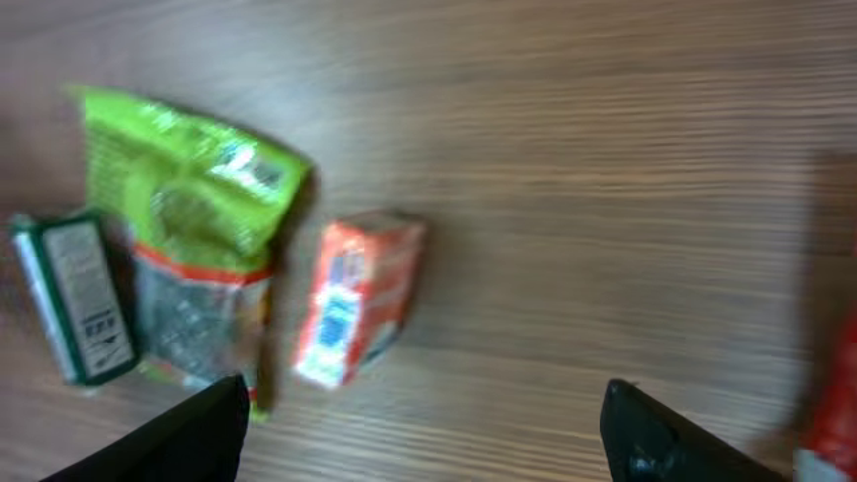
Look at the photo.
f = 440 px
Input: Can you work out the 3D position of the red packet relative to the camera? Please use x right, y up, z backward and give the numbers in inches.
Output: (6.7, -2.7, -7.1)
